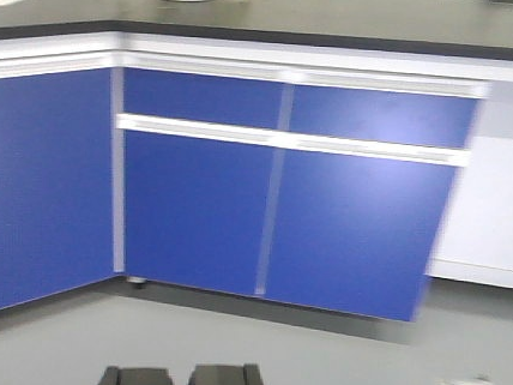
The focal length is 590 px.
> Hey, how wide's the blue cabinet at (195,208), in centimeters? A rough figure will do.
35 cm
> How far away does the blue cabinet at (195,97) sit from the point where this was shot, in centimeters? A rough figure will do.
133 cm
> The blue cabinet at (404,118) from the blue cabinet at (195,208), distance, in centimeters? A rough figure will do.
51 cm
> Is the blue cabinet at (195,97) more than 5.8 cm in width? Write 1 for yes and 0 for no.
1
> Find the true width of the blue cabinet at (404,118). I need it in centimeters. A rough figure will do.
11 cm
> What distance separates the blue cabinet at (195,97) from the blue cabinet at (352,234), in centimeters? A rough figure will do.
49 cm
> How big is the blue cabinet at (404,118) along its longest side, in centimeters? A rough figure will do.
36 cm
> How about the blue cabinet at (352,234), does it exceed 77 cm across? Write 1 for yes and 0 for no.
0
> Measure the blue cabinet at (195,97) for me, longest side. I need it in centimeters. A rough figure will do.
35 cm
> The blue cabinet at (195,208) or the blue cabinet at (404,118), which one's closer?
The blue cabinet at (404,118)
